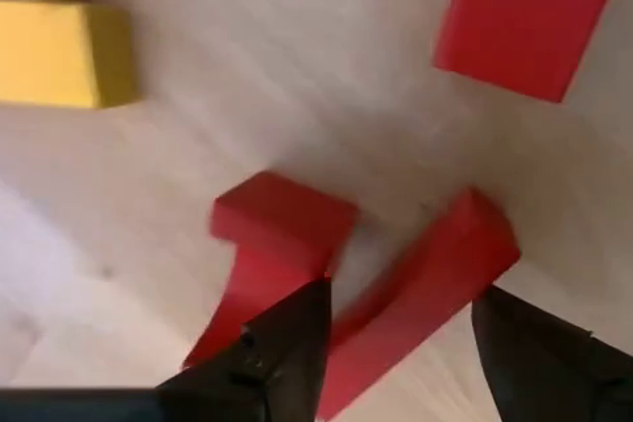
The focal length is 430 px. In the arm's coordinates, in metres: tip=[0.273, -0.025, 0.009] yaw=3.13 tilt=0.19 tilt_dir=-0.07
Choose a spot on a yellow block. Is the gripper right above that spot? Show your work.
Yellow block: at (30, 53)
Going straight down, the gripper lands at: (409, 302)
Gap right in the image: about -0.096 m
Gap up in the image: about 0.061 m
Image right, in the arm's axes = (cos(yaw), sin(yaw)) = (cos(3.13), sin(3.13)) = (-1.000, 0.012)
Image up, in the arm's axes = (-sin(yaw), cos(yaw)) = (-0.012, -1.000)
Move = gap right * image right + gap up * image up = -0.096 * (-1.000, 0.012) + 0.061 * (-0.012, -1.000) = (0.095, -0.062) m
Target = tip + move = (0.273, -0.025) + (0.095, -0.062) = (0.368, -0.087) m
Distance to move = sqrt(0.095^2 + (-0.062)^2) = 0.113 m
Lined up (within 0.02 m)? 0.113 >= 0.02, so no
